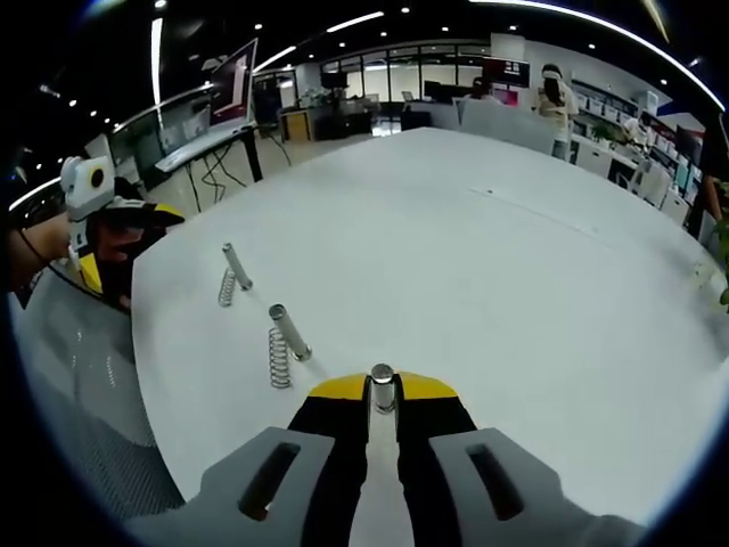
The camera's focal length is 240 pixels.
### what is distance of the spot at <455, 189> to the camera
16.0 in

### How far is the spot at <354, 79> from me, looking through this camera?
169.5 in

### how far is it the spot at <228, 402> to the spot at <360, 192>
14.9 in

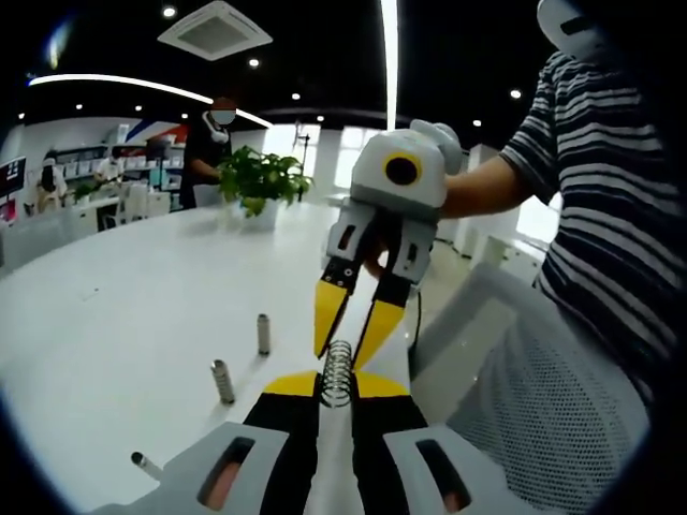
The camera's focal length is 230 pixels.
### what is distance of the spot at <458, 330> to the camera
10.4 in

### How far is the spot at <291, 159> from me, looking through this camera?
31.6 in

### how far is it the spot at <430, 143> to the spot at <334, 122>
212.7 in

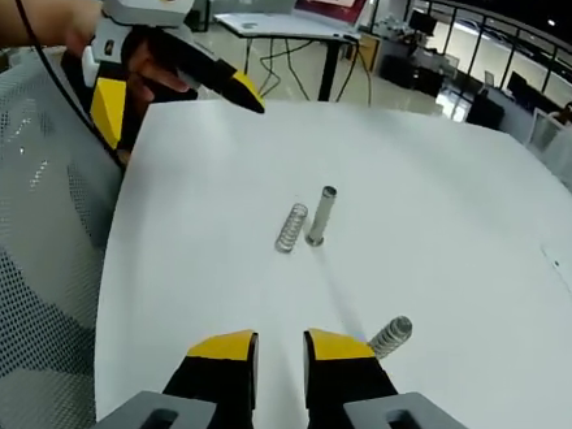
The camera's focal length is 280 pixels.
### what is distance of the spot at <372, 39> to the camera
156.4 in

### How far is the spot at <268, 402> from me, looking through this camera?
5.6 in

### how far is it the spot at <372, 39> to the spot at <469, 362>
203.0 in

